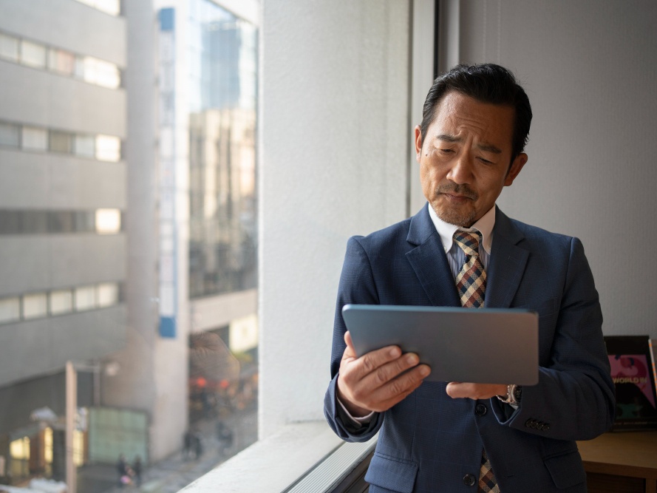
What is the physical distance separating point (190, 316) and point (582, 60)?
1694mm

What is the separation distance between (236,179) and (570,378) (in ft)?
5.13

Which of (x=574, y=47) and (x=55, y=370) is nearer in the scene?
(x=55, y=370)

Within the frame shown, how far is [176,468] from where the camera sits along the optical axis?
5.87 feet

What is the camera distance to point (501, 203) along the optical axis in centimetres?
232

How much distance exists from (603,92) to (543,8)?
15.4 inches

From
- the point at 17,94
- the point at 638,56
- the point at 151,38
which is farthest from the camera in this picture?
the point at 638,56

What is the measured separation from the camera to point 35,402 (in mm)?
1181

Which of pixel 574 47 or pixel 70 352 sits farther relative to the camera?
pixel 574 47

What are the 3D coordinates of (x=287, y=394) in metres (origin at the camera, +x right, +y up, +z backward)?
(-0.16, -0.59, -2.44)

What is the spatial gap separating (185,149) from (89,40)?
27.1 inches

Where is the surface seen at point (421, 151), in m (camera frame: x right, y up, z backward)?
(0.20, 0.21, -1.31)

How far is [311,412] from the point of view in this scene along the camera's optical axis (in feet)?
7.95

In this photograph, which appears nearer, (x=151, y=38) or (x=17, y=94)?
(x=17, y=94)

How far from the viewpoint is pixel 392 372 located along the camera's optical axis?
0.99 m

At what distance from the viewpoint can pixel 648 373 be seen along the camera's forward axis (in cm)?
208

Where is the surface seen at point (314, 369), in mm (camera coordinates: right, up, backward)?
(-55, -490, -2406)

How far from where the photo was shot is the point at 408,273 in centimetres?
126

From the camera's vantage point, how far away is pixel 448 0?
237 centimetres

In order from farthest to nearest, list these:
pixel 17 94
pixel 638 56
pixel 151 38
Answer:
pixel 638 56, pixel 151 38, pixel 17 94

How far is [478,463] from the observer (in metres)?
1.18

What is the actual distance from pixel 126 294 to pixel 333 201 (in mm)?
986

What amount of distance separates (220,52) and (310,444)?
1.48 meters
